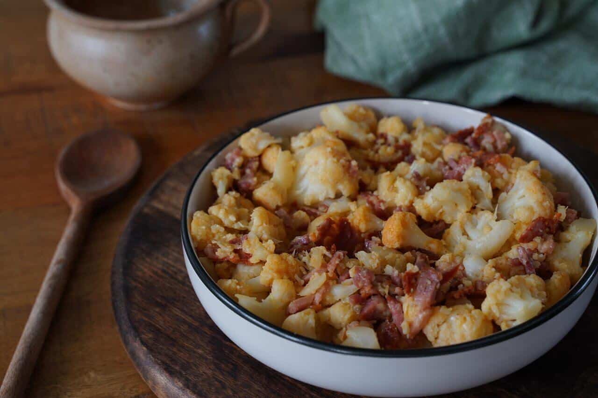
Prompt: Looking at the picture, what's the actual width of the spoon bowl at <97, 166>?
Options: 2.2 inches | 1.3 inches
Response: 2.2 inches

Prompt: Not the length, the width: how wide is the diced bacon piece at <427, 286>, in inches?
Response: 0.4 inches

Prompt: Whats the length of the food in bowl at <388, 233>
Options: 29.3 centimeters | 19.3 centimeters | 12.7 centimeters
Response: 19.3 centimeters

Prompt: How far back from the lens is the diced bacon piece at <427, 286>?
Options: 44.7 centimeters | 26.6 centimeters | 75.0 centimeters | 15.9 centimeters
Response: 44.7 centimeters

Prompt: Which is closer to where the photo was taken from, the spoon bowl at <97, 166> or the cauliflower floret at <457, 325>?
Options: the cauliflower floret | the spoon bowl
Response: the cauliflower floret

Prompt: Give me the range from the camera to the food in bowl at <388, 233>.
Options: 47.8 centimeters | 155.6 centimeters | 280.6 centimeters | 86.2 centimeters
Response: 47.8 centimeters

